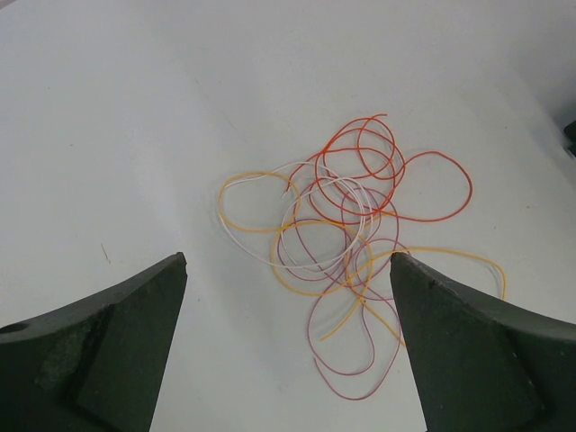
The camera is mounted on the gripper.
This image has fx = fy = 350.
Ranking the point at (509,213) and the point at (79,310) by depth, the farther comes out as the point at (509,213).
Looking through the camera, the point at (351,158) is about 39 centimetres away.
Taking depth into account, the point at (389,413) and the point at (211,350) are 19 centimetres apart.
Relative to the point at (389,413), the point at (65,33) is further back by 12 centimetres.
The camera depth at the point at (341,148) is 39 centimetres.
The distance from the camera to the point at (211,350) is 37 centimetres.
